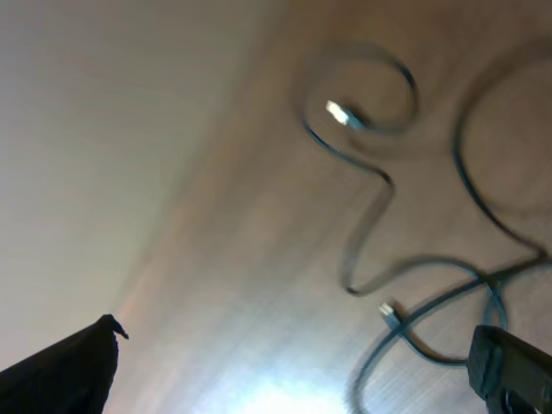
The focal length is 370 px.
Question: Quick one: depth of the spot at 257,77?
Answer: Somewhere near 49.7 cm.

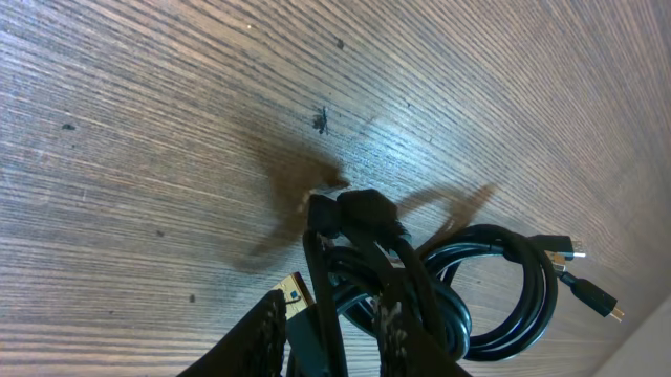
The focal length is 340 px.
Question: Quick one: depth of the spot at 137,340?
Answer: Somewhere near 15.7 cm.

